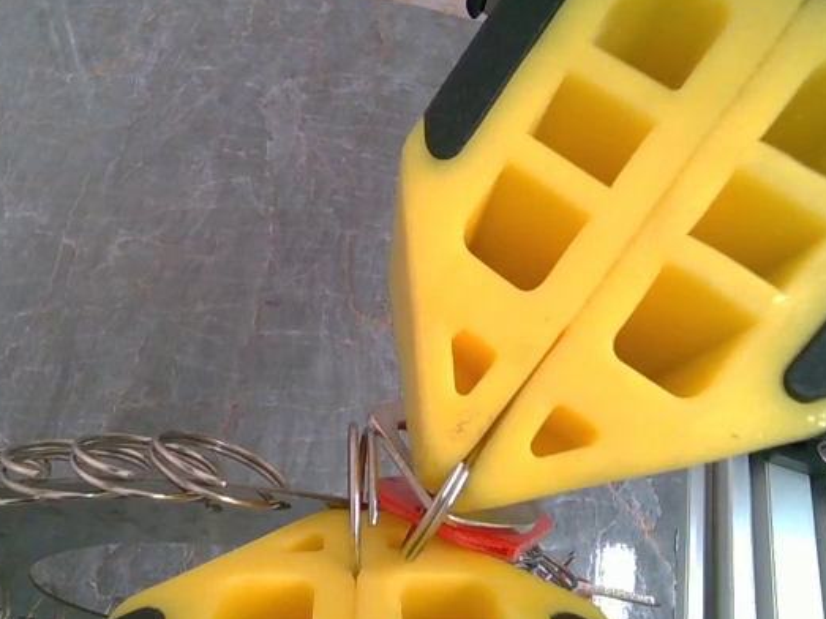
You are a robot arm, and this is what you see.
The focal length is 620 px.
Relative to the TCP, is the red tag off to the right?
Yes
In the camera's picture, would you move the gripper up or down to point at the red tag?
Up
